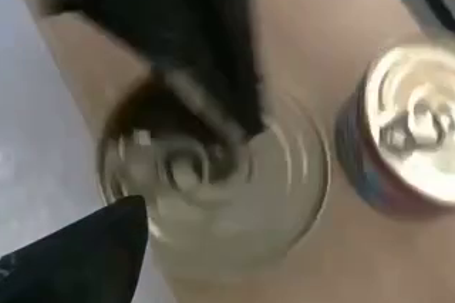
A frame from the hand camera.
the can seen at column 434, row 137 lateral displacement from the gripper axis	Right by 6 cm
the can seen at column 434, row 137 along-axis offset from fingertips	10 cm
